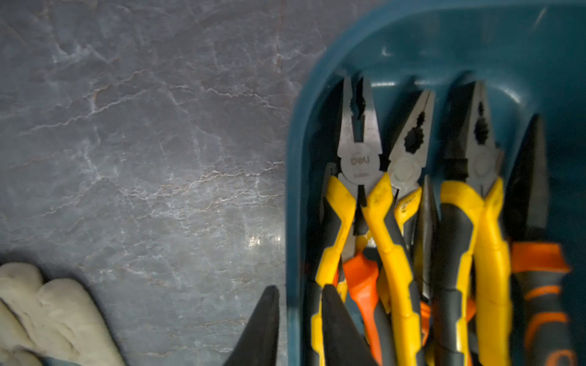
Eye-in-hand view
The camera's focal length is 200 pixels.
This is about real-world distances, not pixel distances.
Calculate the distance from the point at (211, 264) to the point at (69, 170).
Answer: 0.121 m
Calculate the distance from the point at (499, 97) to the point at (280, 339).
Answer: 0.228 m
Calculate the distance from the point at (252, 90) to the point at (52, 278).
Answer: 0.229 m
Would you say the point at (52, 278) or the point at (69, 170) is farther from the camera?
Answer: The point at (52, 278)
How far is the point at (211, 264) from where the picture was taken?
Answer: 0.167 m
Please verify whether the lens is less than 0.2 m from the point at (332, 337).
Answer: Yes
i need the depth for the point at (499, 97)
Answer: 0.124 m
